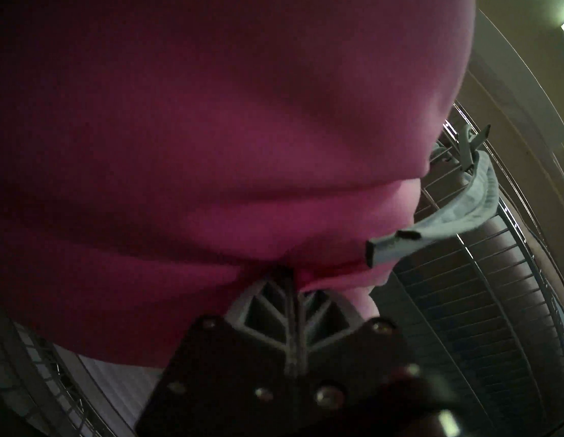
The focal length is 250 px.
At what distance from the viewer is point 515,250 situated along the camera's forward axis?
0.208 m

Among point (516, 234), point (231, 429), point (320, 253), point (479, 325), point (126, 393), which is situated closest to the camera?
point (231, 429)

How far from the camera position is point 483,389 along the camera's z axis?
29.1 cm

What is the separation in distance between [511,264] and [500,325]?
0.290ft

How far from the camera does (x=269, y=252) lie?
0.321ft

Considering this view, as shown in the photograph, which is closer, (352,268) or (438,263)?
(352,268)

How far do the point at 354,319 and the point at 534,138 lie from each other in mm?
945

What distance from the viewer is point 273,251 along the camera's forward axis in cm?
9.8

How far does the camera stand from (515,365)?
0.804 feet

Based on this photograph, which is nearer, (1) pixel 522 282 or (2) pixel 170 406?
(2) pixel 170 406

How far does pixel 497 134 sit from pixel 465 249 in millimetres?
623

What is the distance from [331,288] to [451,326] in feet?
0.998

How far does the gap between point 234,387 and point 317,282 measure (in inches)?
2.02

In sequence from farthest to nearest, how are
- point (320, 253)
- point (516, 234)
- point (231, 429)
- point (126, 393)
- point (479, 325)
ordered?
1. point (126, 393)
2. point (479, 325)
3. point (516, 234)
4. point (320, 253)
5. point (231, 429)

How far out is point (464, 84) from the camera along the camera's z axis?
24.04 inches

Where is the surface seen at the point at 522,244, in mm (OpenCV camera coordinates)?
(232, 27, 198)

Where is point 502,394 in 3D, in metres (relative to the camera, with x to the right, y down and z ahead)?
(0.323, 0.266, 0.273)

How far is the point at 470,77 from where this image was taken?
23.35 inches

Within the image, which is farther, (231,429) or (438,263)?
(438,263)

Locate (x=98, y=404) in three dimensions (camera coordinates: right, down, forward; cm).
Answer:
(-33.3, 33.8, 36.6)

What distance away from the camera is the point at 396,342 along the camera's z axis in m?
0.066

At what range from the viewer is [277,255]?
10.0cm

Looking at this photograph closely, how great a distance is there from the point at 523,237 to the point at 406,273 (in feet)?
0.471
